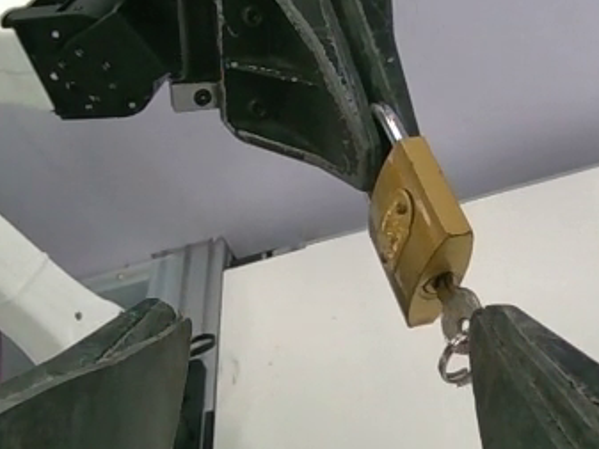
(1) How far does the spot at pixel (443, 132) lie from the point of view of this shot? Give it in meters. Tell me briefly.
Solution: Estimated at 0.829 m.
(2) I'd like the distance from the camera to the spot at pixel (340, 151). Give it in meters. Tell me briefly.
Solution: Maybe 0.210 m.
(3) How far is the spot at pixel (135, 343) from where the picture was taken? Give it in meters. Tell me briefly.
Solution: Approximately 0.115 m.
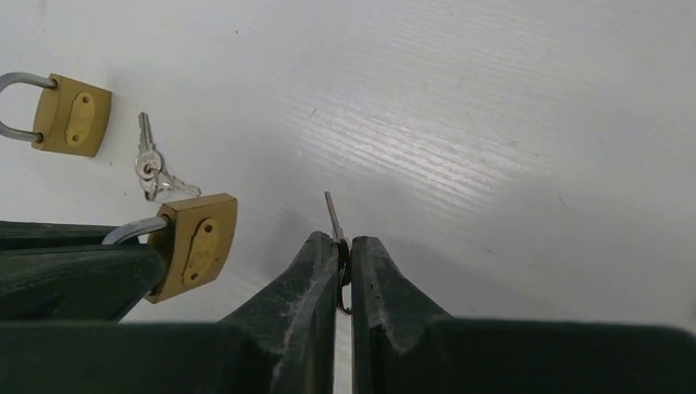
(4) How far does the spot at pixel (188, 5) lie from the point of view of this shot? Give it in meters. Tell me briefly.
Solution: Estimated at 0.233 m.
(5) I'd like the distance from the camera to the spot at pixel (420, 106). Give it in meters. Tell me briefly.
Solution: Maybe 0.196 m.
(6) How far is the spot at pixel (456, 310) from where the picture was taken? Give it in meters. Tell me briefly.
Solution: Approximately 0.189 m.
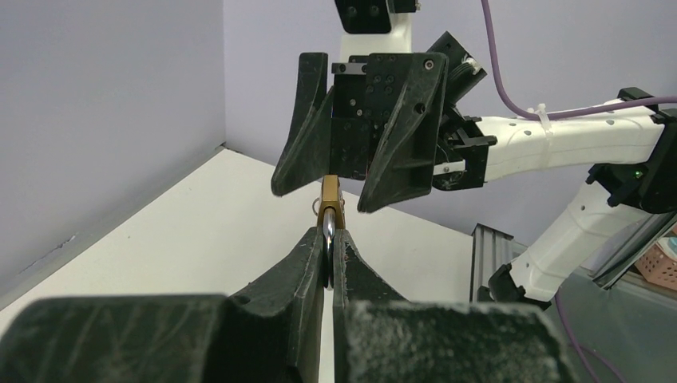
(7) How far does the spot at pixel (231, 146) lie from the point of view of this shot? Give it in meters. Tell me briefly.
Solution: Estimated at 1.020 m.
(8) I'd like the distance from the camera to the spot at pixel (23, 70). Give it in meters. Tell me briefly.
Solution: Maybe 0.471 m.
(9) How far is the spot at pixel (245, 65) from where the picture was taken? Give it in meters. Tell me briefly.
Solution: Approximately 0.860 m.
